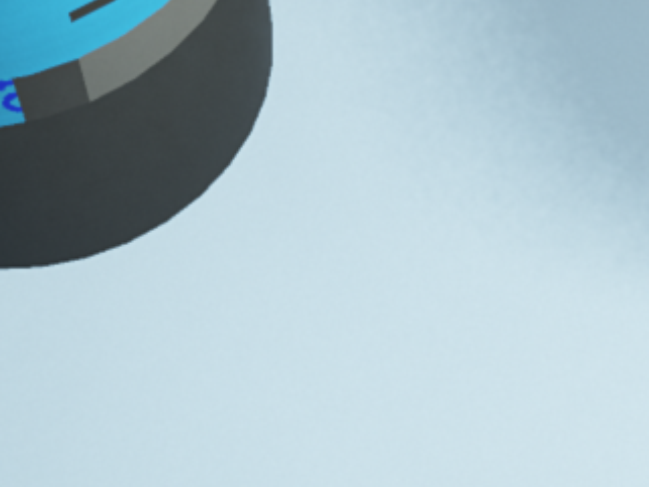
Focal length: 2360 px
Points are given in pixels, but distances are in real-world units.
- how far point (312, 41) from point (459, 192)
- About 3.6 centimetres
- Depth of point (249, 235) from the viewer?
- About 35.3 centimetres
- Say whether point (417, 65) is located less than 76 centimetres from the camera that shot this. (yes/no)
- Yes
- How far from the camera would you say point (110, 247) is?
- About 35.2 centimetres
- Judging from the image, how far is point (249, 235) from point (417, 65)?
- About 3.9 centimetres
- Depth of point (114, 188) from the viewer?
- About 33.9 centimetres
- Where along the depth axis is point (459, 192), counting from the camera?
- About 35.4 centimetres
